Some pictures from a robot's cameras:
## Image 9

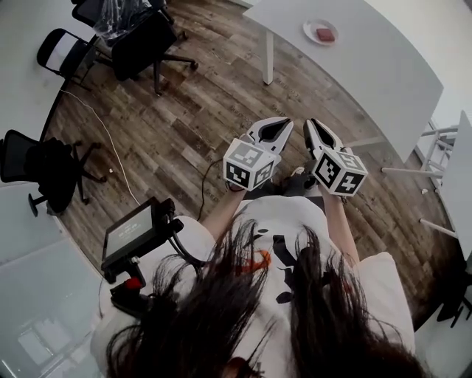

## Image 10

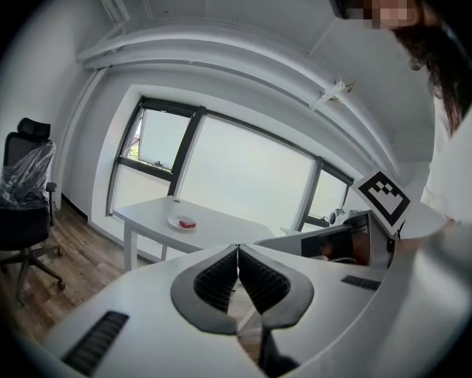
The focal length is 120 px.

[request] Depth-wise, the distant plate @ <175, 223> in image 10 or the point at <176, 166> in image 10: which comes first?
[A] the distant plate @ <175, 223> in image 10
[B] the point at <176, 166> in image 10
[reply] A
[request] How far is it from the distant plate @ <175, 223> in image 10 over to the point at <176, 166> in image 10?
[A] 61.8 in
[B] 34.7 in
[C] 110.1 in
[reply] B
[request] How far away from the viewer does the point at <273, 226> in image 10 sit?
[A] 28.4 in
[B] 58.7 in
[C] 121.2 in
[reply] B
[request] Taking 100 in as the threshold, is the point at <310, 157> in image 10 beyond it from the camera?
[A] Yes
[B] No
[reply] B
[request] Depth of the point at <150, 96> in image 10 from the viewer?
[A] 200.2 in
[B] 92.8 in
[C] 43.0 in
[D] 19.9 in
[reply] C
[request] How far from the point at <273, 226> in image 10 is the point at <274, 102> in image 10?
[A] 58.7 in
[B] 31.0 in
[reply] A
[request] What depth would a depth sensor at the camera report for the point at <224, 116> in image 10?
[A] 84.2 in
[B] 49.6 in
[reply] B
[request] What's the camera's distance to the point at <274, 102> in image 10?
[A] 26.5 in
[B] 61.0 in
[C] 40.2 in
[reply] C
